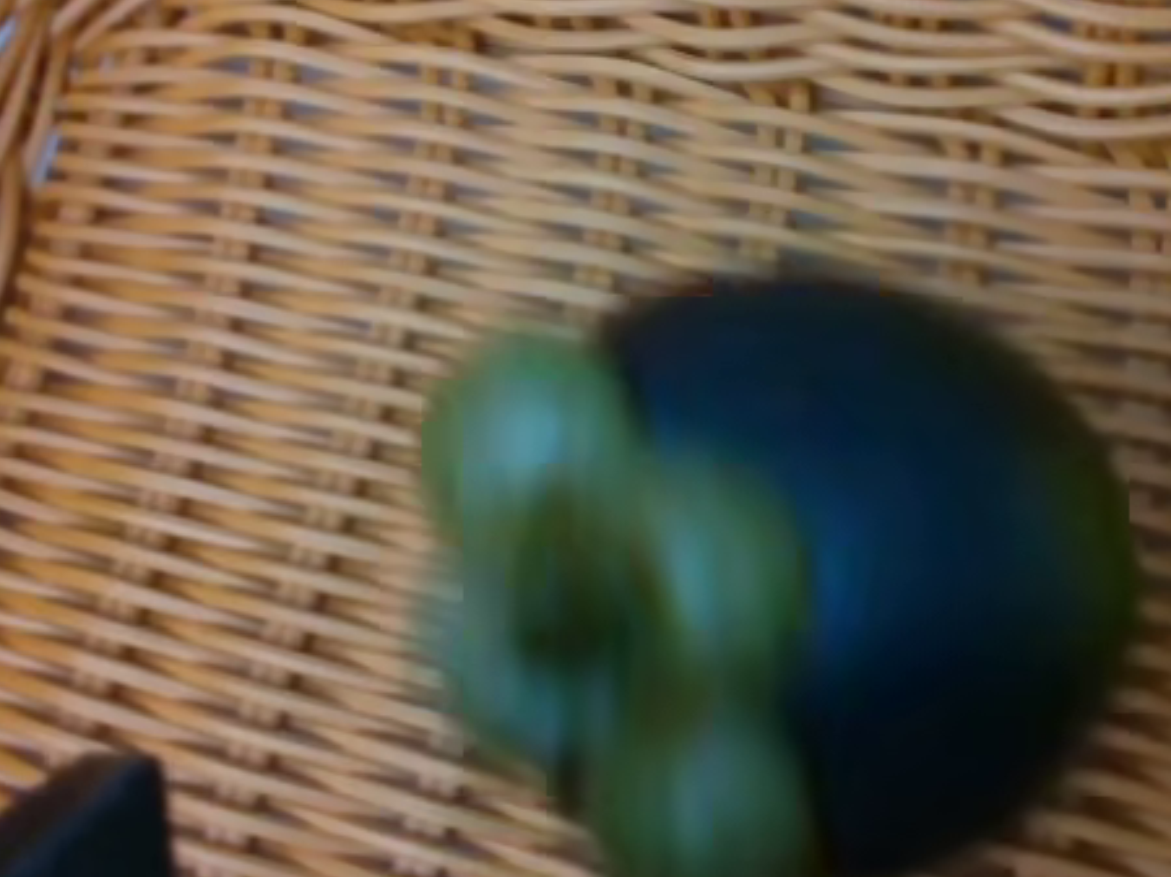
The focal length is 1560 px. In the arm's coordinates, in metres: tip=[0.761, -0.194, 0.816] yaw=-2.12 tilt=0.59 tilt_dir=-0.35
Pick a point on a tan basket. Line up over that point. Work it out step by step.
Tan basket: at (282, 94)
Where the gripper would land: (790, 822)
Offset right in the image ≈ -0.071 m
Offset up in the image ≈ 0.094 m
Image right, in the arm's axes = (cos(yaw), sin(yaw)) = (cos(-2.12), sin(-2.12)) = (-0.522, -0.853)
Image up, in the arm's axes = (-sin(yaw), cos(yaw)) = (0.853, -0.522)
Move = offset right × image right + offset up × image up = -0.071 × (-0.522, -0.853) + 0.094 × (0.853, -0.522) = (0.117, 0.011) m
Goal = tip + move = (0.761, -0.194) + (0.117, 0.011) = (0.878, -0.183) m
Length of the move = √(0.117² + 0.011²) = 0.118 m
Lined up before moving (within 0.02 m)? 0.118 ≥ 0.02, so no
